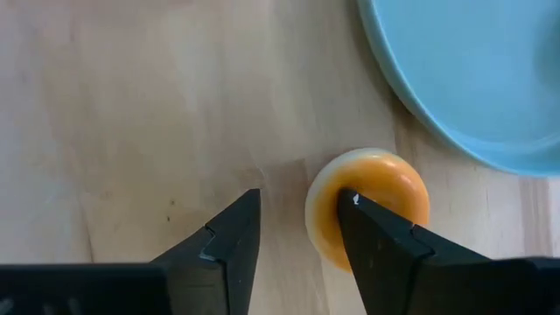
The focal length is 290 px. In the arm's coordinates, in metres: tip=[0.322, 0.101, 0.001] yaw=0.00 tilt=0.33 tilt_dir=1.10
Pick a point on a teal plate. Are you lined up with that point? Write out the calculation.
Teal plate: pixel (473, 79)
Where the gripper would land: (305, 203)
Offset right in the image ≈ 0.080 m
Offset up in the image ≈ 0.053 m
Image right, in the arm's axes = (cos(yaw), sin(yaw)) = (cos(0.00), sin(0.00)) = (1.000, 0.000)
Image up, in the arm's axes = (-sin(yaw), cos(yaw)) = (0.000, 1.000)
Move = offset right · image right + offset up · image up = 0.080 · (1.000, 0.000) + 0.053 · (0.000, 1.000) = (0.080, 0.053) m
New position = tip + move = (0.322, 0.101) + (0.080, 0.053) = (0.402, 0.154) m
Length of the move = √(0.080² + 0.053²) = 0.096 m
Lined up (within 0.02 m)? 0.096 ≥ 0.02, so no
